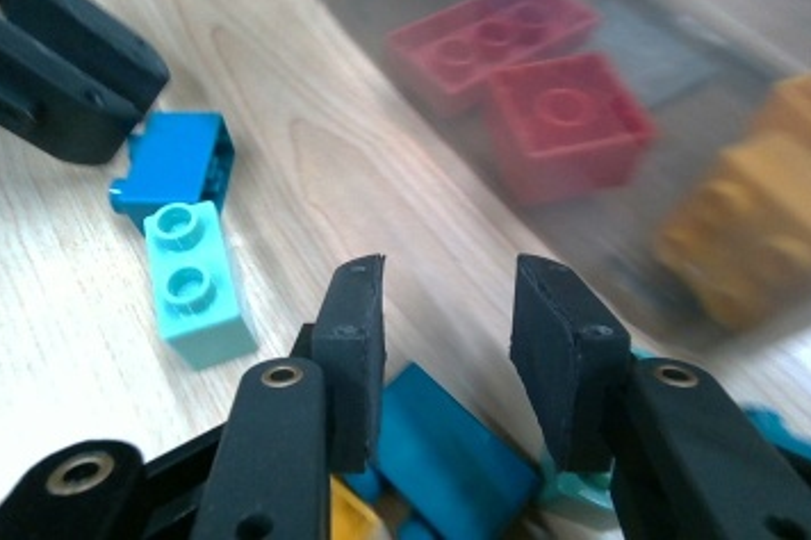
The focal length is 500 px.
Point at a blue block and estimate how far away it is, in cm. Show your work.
Location: (183, 153)
Endpoints: (112, 182), (233, 150)
Size in pixels = sqrt((233 - 112)^2 + (182 - 150)^2) = 125 px
Actual size ≈ 3.3 cm
Distance from the camera = focal length * actual size / size in pixels = 500 * 3.3 / 125 = 13.2 cm
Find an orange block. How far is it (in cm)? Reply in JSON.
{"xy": [773, 228], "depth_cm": 9.7}
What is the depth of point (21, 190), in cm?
13.7
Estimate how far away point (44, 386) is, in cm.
10.9
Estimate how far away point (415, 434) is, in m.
0.100
